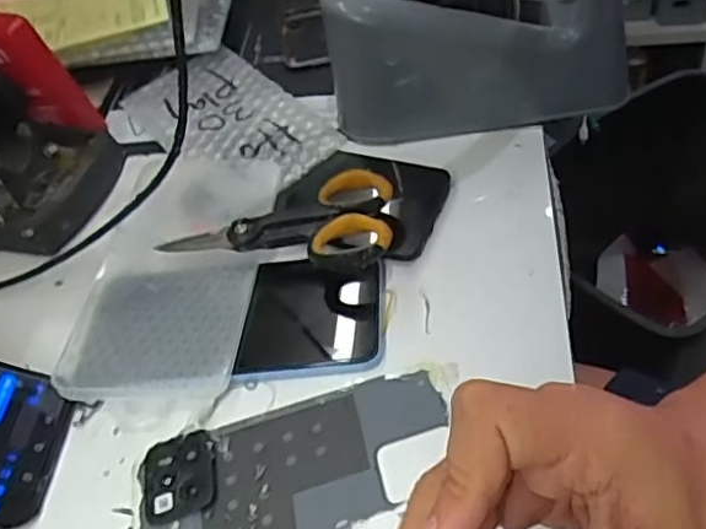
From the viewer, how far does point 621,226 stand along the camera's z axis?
1.066m

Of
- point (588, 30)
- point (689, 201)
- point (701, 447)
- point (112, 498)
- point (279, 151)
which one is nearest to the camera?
point (701, 447)

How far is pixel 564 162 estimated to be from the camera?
3.248 feet

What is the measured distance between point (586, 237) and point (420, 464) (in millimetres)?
822

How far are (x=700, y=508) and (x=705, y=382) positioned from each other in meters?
0.084

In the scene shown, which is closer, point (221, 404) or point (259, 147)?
point (221, 404)

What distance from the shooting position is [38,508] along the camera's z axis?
0.374 meters

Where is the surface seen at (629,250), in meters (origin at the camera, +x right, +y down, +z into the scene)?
(0.460, -0.022, 1.097)

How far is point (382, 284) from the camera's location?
417 millimetres

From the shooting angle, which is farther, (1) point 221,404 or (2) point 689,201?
(2) point 689,201

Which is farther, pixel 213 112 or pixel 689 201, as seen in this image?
pixel 689 201

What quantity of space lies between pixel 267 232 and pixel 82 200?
0.486 ft

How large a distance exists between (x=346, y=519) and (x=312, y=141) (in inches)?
10.09

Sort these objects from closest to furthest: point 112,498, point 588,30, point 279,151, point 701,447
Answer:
point 701,447 < point 112,498 < point 588,30 < point 279,151

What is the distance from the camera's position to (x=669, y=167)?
98.4 centimetres

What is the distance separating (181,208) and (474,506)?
0.334 metres

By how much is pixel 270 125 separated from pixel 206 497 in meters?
0.258

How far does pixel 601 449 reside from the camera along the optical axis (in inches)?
7.89

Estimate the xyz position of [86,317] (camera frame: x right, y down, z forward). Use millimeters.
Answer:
(-150, 30, 435)

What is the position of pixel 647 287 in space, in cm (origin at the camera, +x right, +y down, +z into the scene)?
(47.8, 3.9, 106.3)

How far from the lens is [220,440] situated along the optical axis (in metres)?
0.375

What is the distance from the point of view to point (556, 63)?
1.495 feet

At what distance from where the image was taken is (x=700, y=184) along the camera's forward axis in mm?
1000
